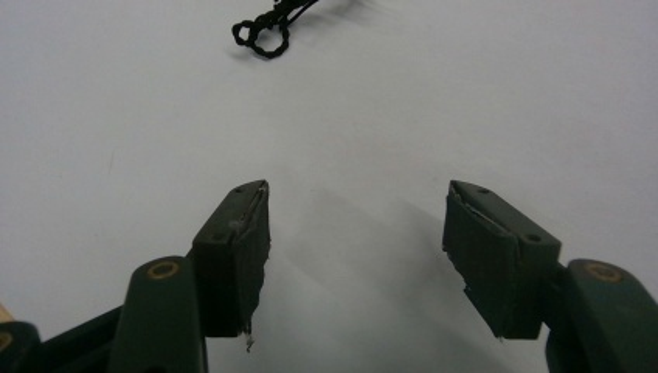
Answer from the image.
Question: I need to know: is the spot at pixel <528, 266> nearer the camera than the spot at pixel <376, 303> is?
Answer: Yes

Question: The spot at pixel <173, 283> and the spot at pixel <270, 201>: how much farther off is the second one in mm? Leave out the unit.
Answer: 64

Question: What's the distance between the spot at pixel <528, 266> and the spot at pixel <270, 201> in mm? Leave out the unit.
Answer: 86

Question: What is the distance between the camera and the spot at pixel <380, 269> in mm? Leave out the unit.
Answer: 115

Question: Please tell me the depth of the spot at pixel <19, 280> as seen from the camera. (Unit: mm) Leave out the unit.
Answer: 120

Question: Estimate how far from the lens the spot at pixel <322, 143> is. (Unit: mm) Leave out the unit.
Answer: 132

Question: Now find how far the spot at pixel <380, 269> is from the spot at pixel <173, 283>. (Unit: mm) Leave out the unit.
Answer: 72

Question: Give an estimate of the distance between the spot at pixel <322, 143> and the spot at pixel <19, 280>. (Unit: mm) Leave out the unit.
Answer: 120

